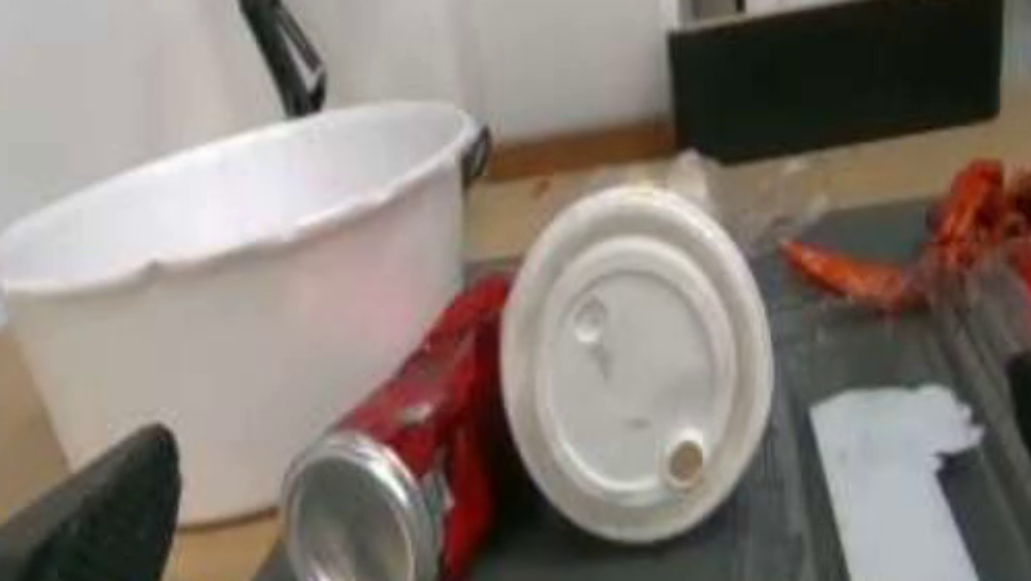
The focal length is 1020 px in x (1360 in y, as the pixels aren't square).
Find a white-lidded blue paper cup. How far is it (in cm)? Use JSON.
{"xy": [633, 358], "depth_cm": 33.0}
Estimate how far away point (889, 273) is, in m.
0.474
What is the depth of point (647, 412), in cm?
33.1
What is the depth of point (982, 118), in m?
0.712
